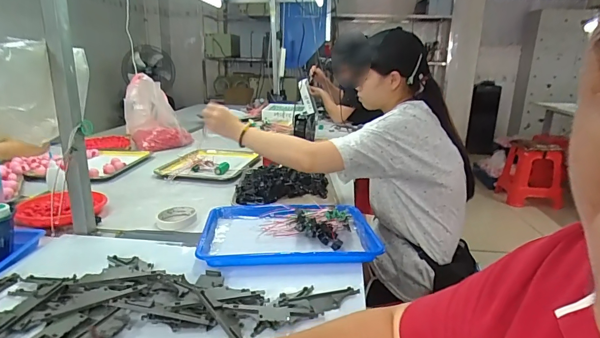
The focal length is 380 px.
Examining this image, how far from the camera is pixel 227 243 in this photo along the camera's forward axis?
722 millimetres

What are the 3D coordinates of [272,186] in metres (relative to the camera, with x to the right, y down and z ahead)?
(-0.073, 0.047, 1.003)

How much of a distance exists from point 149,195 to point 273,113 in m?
1.312

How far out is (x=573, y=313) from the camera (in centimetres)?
20.5

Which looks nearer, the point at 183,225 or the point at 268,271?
the point at 268,271

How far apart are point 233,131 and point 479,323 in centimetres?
88.5

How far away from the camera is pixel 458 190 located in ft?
3.490

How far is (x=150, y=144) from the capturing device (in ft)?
4.913

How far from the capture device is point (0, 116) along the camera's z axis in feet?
2.163

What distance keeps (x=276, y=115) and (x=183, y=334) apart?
6.047 feet

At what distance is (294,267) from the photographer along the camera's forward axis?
0.665 meters

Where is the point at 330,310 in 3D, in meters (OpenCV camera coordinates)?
(0.044, 0.204, 0.550)

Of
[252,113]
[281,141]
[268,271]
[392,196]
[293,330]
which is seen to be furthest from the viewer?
[252,113]

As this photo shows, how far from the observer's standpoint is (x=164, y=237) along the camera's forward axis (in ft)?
2.539

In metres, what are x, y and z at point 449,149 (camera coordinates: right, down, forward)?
(0.415, -0.055, 1.063)

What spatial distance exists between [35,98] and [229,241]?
43.6 centimetres

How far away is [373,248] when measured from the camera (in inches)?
27.76

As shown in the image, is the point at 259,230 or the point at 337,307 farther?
the point at 259,230

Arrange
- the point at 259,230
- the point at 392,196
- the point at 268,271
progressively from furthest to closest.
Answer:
the point at 392,196 → the point at 259,230 → the point at 268,271

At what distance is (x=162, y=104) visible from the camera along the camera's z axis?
5.277 ft

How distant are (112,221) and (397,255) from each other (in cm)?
73.5

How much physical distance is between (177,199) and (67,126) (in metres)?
0.343

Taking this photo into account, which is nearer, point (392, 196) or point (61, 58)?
point (61, 58)
